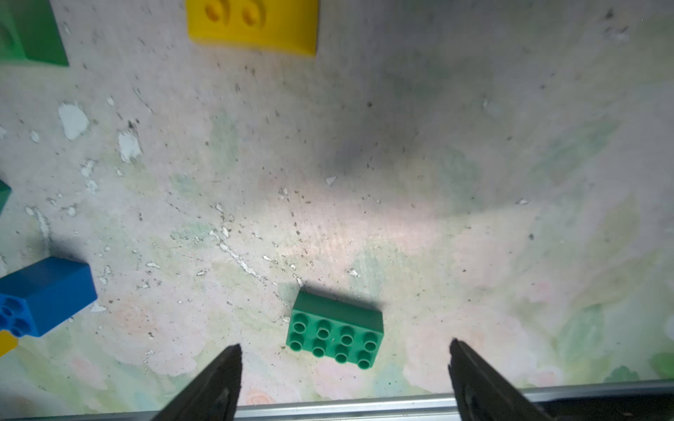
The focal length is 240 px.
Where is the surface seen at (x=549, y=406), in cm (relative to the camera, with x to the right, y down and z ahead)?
(16.7, 14.0, 18.8)

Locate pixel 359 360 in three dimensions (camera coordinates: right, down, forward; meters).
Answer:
(0.013, 0.092, 0.164)

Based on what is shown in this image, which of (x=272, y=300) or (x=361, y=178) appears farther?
(x=272, y=300)

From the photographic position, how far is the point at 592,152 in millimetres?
128

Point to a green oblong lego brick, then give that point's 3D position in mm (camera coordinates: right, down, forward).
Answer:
(336, 334), at (-3, 76, 164)

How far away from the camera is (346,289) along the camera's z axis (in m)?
0.173

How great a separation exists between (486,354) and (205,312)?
22.1 centimetres

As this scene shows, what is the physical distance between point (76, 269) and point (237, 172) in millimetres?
150

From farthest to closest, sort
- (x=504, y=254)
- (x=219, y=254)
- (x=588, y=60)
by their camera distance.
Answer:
(x=219, y=254) > (x=504, y=254) > (x=588, y=60)

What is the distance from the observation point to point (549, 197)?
13.8 centimetres

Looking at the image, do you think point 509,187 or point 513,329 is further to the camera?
point 513,329

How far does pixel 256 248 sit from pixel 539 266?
0.188 m

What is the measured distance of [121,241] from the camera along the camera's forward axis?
17.7cm

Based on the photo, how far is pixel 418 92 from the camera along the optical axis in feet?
0.415

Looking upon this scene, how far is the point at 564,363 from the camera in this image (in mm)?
176

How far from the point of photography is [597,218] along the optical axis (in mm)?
140

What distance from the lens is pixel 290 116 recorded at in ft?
0.448

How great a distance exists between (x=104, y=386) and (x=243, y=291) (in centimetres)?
19.9
